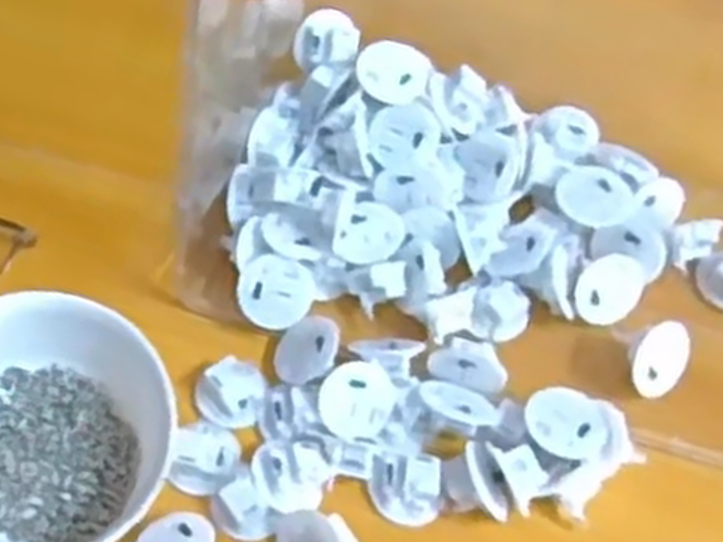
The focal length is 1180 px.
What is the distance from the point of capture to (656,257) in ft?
1.820

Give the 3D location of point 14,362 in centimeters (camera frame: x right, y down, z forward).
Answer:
(-15.0, 4.0, 49.8)

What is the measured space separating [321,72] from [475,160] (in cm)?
8.3

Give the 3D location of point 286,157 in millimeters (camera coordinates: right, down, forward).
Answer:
(-35, -53, 552)

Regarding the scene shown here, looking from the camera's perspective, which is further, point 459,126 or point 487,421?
point 459,126

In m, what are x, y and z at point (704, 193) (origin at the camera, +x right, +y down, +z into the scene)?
(0.165, -0.039, 0.610)

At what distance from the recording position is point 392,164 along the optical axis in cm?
55.2

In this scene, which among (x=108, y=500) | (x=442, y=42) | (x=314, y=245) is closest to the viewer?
(x=108, y=500)

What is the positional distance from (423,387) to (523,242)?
86 millimetres

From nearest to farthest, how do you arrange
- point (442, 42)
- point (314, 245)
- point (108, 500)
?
point (108, 500), point (314, 245), point (442, 42)

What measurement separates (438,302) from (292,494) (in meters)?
0.107

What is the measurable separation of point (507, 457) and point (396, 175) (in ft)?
0.452

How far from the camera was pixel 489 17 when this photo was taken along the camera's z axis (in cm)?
58.0

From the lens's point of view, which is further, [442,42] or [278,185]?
[442,42]

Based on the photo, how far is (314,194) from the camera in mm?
531

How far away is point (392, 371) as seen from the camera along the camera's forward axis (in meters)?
0.512

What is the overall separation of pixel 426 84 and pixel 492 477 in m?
0.184

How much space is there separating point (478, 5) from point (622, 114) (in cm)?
8.8

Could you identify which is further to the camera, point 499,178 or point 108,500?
point 499,178

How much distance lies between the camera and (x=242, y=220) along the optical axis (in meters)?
0.535

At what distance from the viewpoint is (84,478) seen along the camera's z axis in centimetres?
48.2

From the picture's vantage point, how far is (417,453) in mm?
512

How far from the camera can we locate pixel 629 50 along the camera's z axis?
0.576 meters
